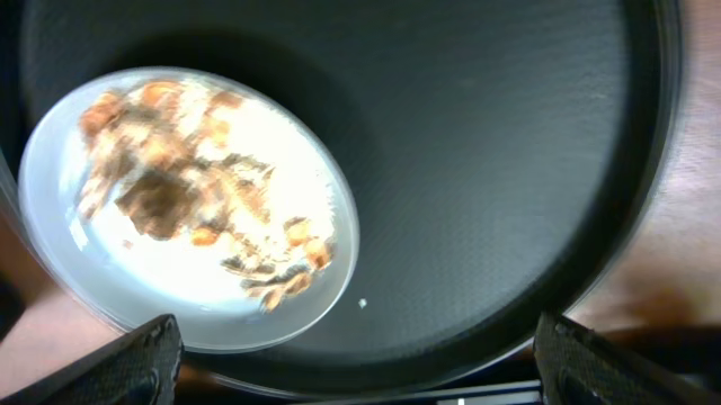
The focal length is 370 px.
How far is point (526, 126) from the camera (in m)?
0.200
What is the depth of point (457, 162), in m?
0.211
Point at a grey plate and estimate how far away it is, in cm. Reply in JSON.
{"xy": [227, 326], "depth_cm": 26.2}
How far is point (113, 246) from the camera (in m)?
0.233
